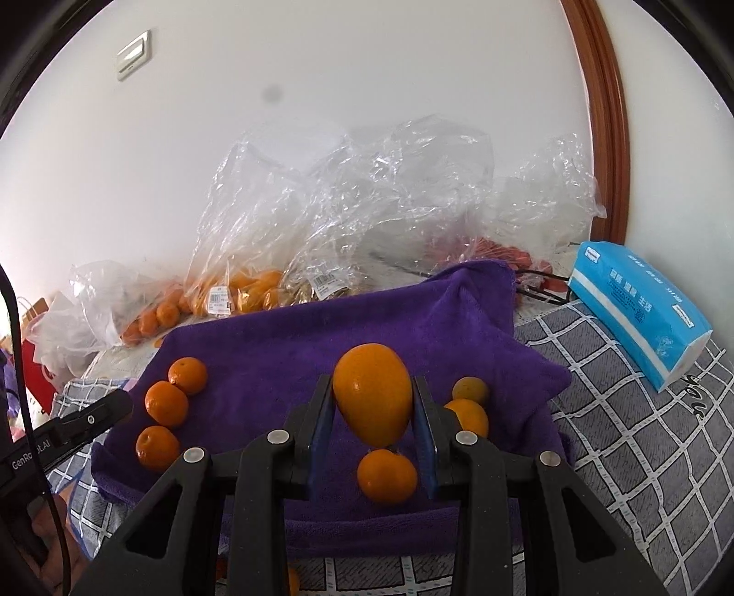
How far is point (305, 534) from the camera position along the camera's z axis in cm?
9.9

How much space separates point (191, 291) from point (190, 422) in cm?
22.9

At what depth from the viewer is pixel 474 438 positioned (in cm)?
7.5

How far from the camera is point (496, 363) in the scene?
178 mm

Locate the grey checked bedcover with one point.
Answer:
[642,436]

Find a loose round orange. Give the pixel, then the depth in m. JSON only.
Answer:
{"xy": [388, 475], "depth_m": 0.126}

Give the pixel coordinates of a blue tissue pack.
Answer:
(638, 311)

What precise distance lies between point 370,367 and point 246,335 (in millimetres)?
211

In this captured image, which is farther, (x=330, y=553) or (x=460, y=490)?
(x=330, y=553)

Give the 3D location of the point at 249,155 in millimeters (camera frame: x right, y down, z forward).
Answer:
(-137, -176, 259)

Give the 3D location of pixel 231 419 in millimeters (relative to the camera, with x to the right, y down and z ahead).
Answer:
(-117, 88, 201)

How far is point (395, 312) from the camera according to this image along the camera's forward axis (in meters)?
0.27

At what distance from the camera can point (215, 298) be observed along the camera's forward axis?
0.34 m

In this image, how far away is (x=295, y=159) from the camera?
34.7 centimetres

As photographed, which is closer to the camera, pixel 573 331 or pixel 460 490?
pixel 460 490

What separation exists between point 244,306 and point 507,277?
0.968ft

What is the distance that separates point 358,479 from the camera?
0.436 feet

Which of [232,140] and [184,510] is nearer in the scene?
[184,510]

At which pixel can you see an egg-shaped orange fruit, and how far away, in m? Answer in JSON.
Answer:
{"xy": [373, 395], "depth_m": 0.099}

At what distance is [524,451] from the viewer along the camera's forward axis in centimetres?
13.1

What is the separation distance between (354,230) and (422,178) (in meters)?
0.09
